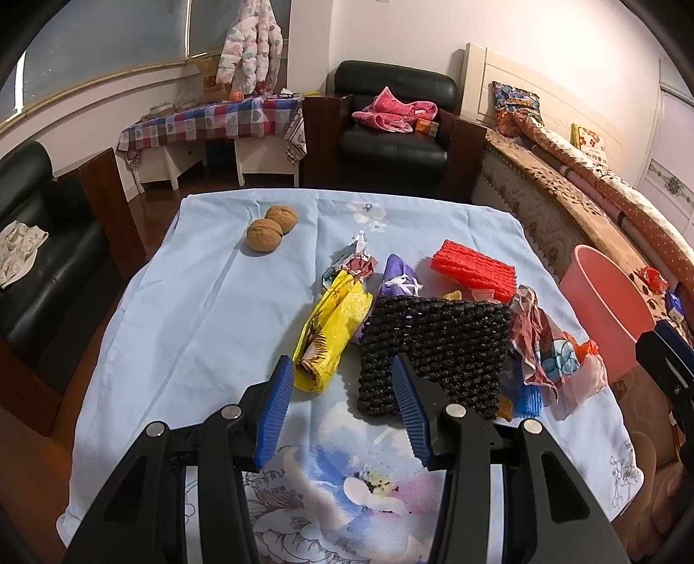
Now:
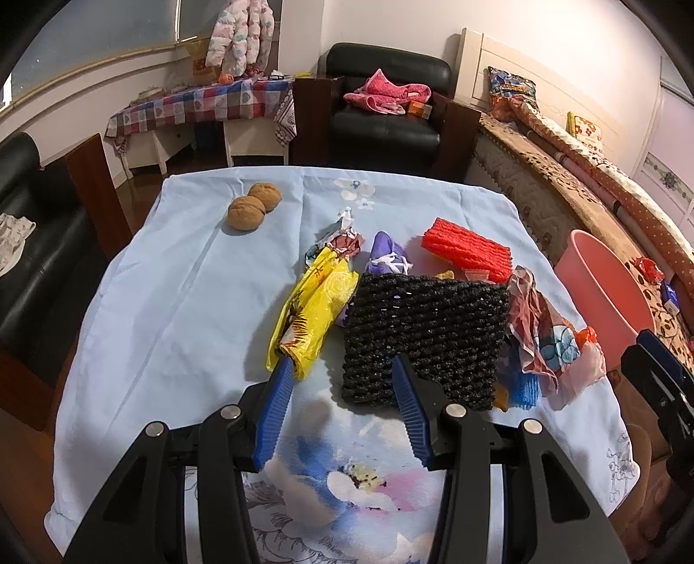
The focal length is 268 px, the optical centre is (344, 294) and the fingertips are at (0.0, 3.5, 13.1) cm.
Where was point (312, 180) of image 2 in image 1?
[326, 203]
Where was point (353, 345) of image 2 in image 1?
[369, 361]
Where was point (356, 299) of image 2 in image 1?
[371, 319]
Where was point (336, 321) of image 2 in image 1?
[353, 339]
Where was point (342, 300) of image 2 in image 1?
[358, 319]
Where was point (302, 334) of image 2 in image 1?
[322, 351]
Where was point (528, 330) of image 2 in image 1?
[530, 345]
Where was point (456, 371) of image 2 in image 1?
[463, 384]
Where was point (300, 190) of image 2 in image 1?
[314, 213]
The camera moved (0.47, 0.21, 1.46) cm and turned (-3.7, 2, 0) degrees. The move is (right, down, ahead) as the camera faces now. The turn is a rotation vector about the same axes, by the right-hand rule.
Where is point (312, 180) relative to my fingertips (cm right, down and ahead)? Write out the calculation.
Match in image 1: (326, 203)
Lens distortion: small
Without the rotation = (326, 203) rotated by (3.7, -2, 0) degrees = (316, 183)
Parallax in x = 316 - 312 = 4 px, too small to triangulate
Depth: about 29.8 cm
Right of the camera: about -3.8 cm
Down from the camera: about -13.6 cm
Offset = (right, down, depth) - fingertips = (-3.8, -13.6, 29.8) - (0.0, 3.5, 13.1) = (-3.8, -17.1, 16.7) cm
Between the fingers? no
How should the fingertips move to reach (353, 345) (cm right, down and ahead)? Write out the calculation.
Match in image 1: (369, 361)
Lens distortion: small
Without the rotation = (369, 361) rotated by (3.7, -2, 0) degrees = (359, 343)
Parallax in x = 359 - 353 = 6 px, too small to triangulate
Depth: about 15.7 cm
Right of the camera = (x - centre x) * depth / focal length = (353 - 344) * 15.7 / 268 = 0.5 cm
Down from the camera = (y - centre y) * depth / focal length = (345 - 294) * 15.7 / 268 = 3.0 cm
Offset = (right, down, depth) - fingertips = (0.5, 3.0, 15.7) - (0.0, 3.5, 13.1) = (0.5, -0.5, 2.6) cm
Between the fingers? no
